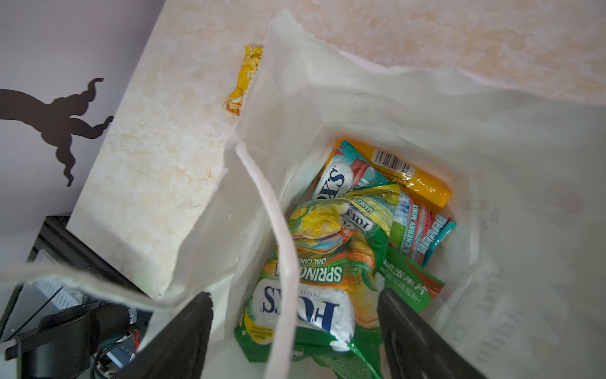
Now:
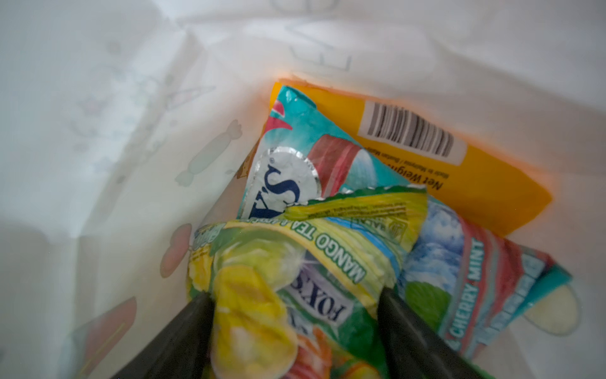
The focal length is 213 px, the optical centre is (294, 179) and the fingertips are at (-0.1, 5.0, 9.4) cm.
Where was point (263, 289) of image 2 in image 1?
[333, 213]
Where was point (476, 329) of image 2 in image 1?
[416, 243]
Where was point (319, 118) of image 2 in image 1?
[355, 153]
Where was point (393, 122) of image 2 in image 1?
[385, 157]
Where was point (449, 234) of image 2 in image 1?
[403, 200]
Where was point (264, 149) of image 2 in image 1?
[332, 162]
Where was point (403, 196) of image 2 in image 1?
[390, 186]
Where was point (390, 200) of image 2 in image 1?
[385, 188]
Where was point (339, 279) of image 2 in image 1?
[364, 213]
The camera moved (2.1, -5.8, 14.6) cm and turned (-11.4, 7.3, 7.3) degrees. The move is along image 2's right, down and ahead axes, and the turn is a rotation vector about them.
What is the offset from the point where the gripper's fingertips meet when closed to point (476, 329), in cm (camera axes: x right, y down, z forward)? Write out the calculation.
Match in image 1: (416, 243)
Lens distortion: small
Corrected for the turn = (416, 243) rotated by (11.4, -7.3, -7.3) degrees = (383, 184)
Shift in y = 184 − 329 = -145 px
Pixels from centre = 184 − 179 = 5 px
Depth = (focal length × move down − pixels from centre × move ahead) / shift = (213 × (-5.8) − 5 × 14.6) / (-145) = (-1235.4 − 73) / (-145) = -1308.4 / (-145) = 9.0 cm
Right of the camera ≈ 7.8 cm
Down from the camera ≈ 6.0 cm
From the fingertips = (right, down, depth) − fingertips = (7.8, 6.0, 9.0) − (-0.1, 5.0, 9.4) = (7.9, 1.0, -0.4) cm
Would the fingertips close on that exact spot? no
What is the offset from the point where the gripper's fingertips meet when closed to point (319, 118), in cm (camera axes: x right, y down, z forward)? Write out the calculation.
Match in image 1: (355, 153)
Lens distortion: small
Corrected for the turn = (355, 153) rotated by (11.4, -7.3, -7.3) degrees = (322, 104)
Shift in y = 104 − 118 = -14 px
Pixels from centre = 104 − 179 = -75 px
Depth = (focal length × move down − pixels from centre × move ahead) / shift = (213 × (-5.8) − (-75) × 14.6) / (-14) = (-1235.4 − (-1095)) / (-14) = -140.4 / (-14) = 10.0 cm
Right of the camera ≈ 1.2 cm
Down from the camera ≈ -2.7 cm
From the fingertips = (right, down, depth) − fingertips = (1.2, -2.7, 10.0) − (-0.1, 5.0, 9.4) = (1.3, -7.7, 0.6) cm
Would the fingertips close on that exact spot? no
